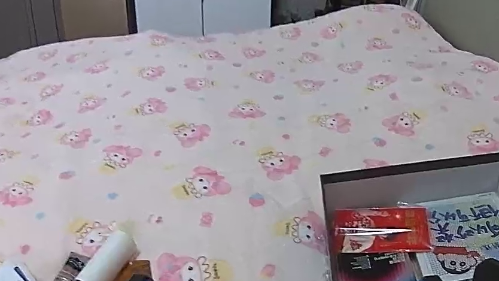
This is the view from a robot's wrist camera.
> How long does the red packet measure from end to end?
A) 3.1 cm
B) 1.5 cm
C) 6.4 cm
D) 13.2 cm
D)
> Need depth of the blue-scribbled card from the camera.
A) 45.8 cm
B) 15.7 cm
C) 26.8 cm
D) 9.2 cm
A)
